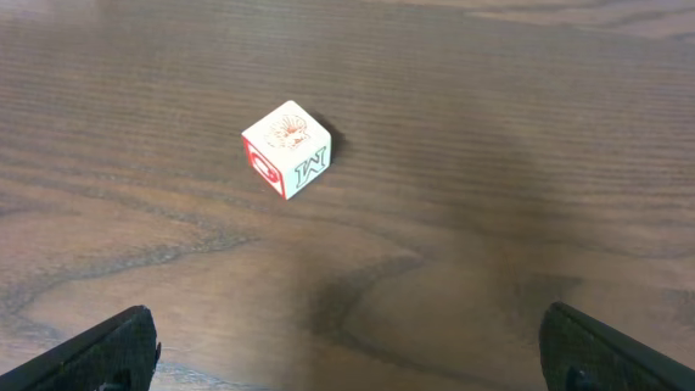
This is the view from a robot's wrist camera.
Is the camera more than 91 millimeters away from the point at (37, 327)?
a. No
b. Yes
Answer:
b.
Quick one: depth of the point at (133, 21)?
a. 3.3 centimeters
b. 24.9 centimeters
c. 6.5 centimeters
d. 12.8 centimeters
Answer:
b.
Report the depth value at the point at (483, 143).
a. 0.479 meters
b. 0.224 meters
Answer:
b.
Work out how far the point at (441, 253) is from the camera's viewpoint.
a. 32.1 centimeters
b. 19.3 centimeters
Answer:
b.
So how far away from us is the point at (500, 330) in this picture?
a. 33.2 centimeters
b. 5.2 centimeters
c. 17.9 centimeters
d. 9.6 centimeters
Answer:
c.
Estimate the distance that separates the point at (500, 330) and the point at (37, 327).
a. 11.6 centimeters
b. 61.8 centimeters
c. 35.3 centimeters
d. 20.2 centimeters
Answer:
d.
